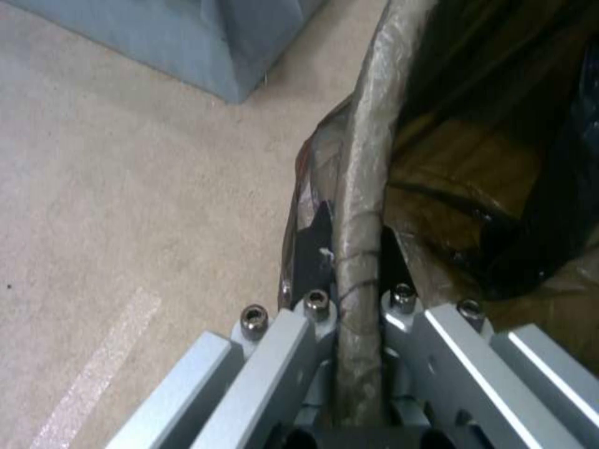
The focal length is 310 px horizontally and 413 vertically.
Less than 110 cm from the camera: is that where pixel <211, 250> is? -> yep
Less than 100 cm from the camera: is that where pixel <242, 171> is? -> yep
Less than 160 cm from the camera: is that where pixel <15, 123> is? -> yep
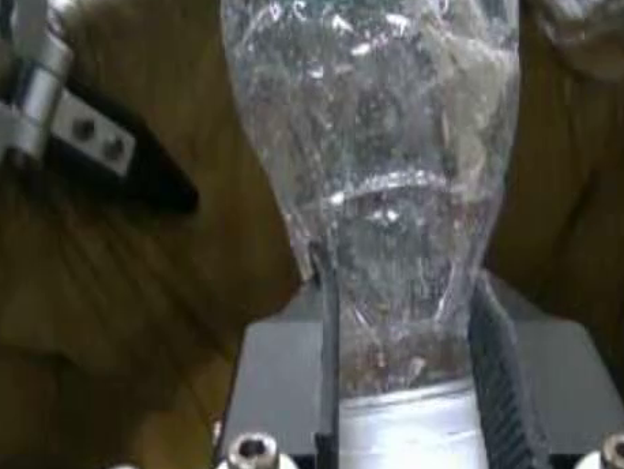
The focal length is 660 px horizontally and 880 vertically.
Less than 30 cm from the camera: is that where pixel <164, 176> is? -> yep
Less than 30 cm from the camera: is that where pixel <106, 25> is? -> yep
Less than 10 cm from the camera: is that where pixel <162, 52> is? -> nope
